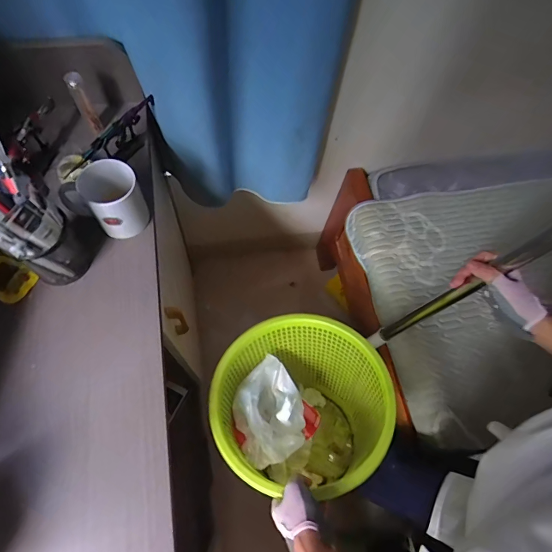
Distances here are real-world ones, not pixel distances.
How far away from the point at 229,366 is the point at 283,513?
0.823 ft

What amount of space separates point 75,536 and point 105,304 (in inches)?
11.79

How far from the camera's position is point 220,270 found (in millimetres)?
1582

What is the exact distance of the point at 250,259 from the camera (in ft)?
4.953

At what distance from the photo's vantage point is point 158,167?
933 millimetres

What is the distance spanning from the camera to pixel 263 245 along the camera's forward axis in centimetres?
145.3

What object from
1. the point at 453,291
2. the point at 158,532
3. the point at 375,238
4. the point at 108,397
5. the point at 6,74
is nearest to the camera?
the point at 158,532

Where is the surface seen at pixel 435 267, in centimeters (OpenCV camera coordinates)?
(43.5, -2.4, 98.6)

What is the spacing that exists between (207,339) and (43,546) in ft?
4.659

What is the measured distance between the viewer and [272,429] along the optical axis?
0.650 metres

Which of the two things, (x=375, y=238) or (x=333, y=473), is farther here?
(x=375, y=238)

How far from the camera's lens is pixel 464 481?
21.52 inches

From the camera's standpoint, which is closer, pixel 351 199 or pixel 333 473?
pixel 333 473

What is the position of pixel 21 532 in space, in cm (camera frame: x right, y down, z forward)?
(-31.0, 31.3, 44.1)

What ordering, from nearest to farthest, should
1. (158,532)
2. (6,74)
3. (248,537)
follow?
1. (158,532)
2. (6,74)
3. (248,537)

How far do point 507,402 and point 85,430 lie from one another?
848 mm

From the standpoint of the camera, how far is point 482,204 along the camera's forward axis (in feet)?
3.495

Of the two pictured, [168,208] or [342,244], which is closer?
[168,208]

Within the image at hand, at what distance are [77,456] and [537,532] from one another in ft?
1.644

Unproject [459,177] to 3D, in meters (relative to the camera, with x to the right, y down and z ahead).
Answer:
(0.571, -0.307, 1.125)

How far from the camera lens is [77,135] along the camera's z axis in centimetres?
68.2

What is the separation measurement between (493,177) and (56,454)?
1370 mm

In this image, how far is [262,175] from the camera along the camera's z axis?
35.14 inches
